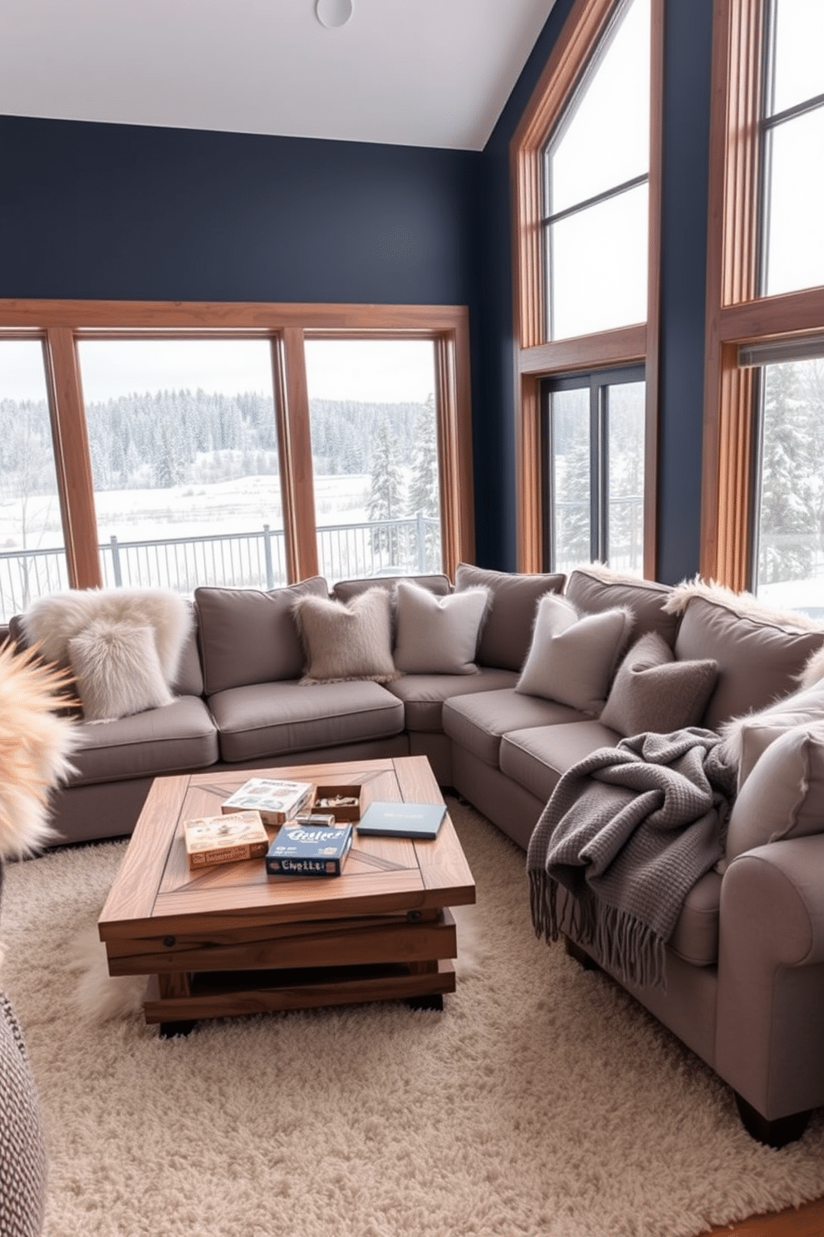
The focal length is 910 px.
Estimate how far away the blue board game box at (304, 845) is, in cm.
235.2
